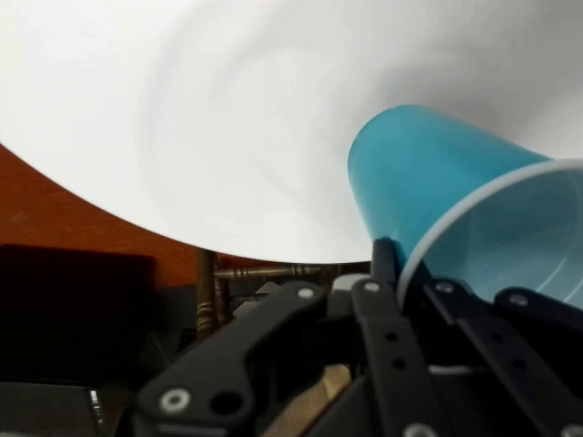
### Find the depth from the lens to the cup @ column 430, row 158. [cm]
Roughly 16.7 cm.

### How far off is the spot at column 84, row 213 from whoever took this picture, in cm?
Around 129.5 cm.

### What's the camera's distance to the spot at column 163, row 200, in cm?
About 36.6 cm.

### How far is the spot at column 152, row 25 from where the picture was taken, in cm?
The depth is 28.6 cm.

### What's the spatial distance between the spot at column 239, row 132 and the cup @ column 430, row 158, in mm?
Best guess: 190 mm.

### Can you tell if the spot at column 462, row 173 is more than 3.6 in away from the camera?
yes

